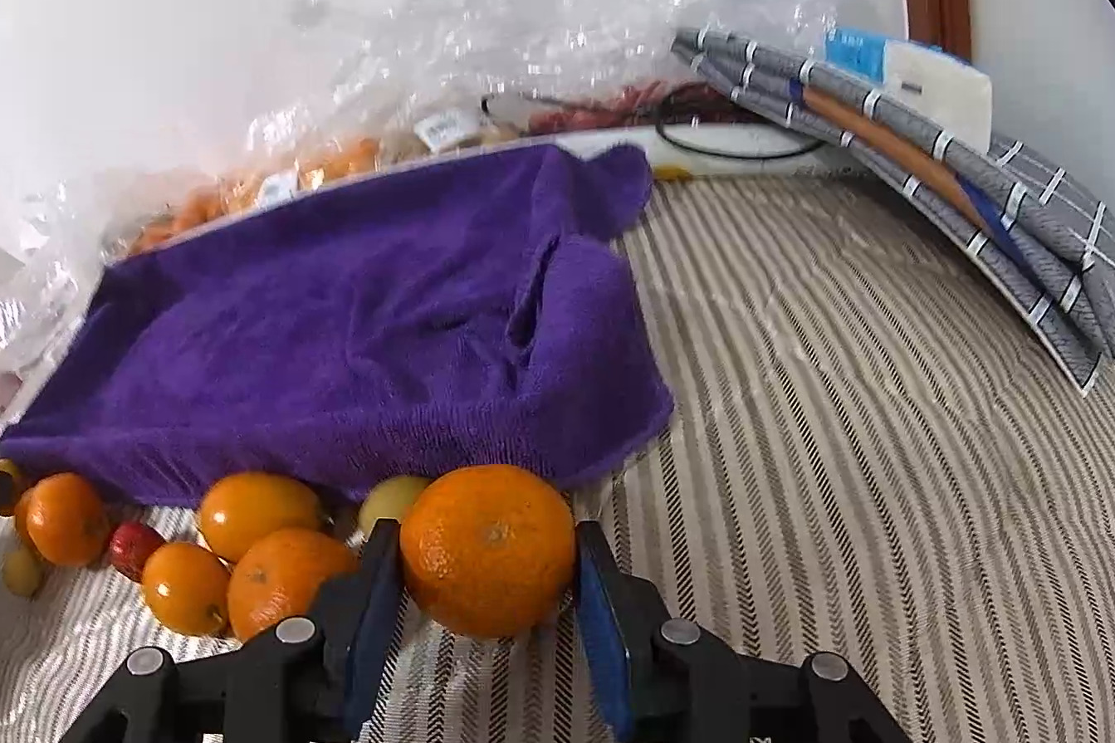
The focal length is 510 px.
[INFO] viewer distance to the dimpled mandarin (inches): 4
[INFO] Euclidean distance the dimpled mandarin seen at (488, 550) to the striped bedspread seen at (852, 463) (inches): 5
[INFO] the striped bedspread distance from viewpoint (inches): 5
